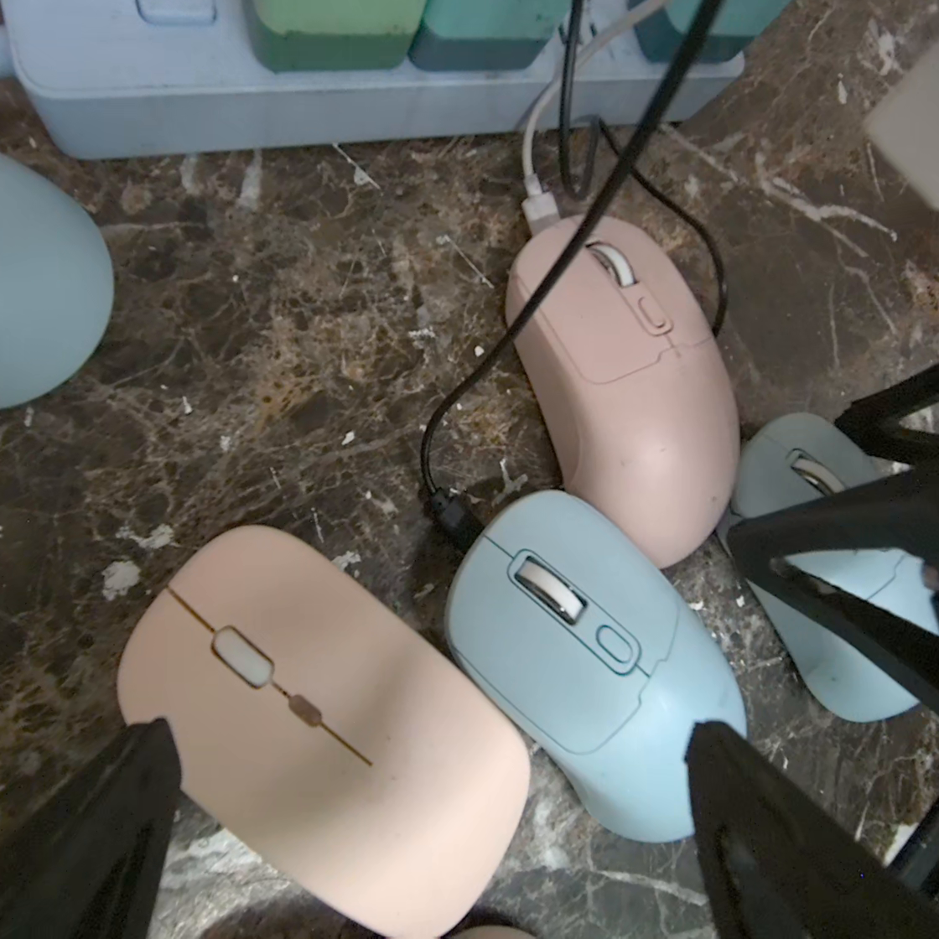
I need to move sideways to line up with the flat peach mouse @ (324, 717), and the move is 0.02 m to the left.
